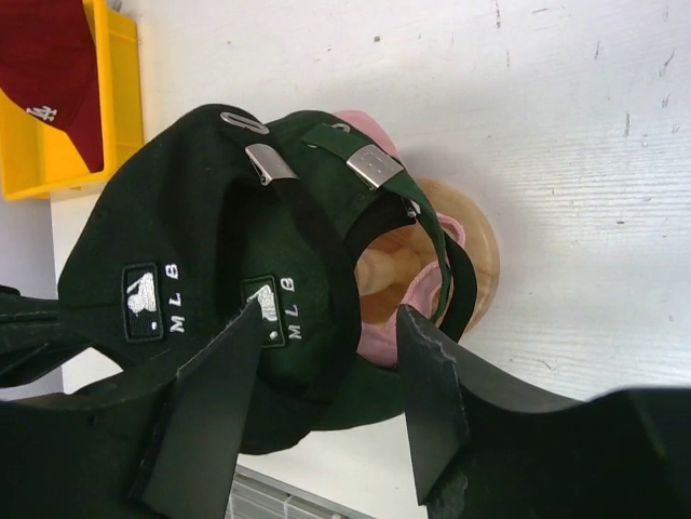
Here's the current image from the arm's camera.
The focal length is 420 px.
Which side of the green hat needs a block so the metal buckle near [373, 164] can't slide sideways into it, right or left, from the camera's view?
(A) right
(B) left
(A) right
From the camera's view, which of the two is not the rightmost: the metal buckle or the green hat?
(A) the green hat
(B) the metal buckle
(A) the green hat
